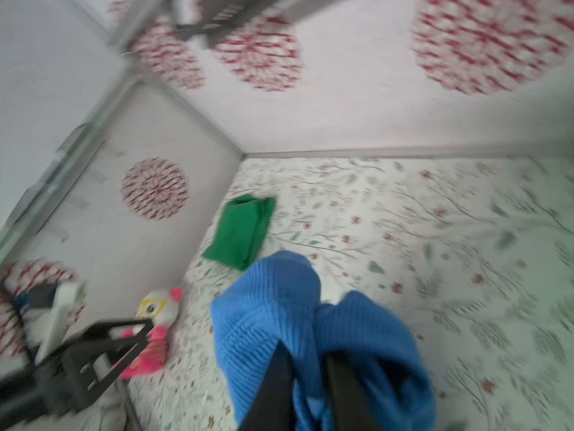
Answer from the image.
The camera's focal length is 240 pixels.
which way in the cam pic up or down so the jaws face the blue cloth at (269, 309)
That's a move up.
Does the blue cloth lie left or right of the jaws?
Easy: left.
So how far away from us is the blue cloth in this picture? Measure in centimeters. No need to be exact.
That's 9 cm.
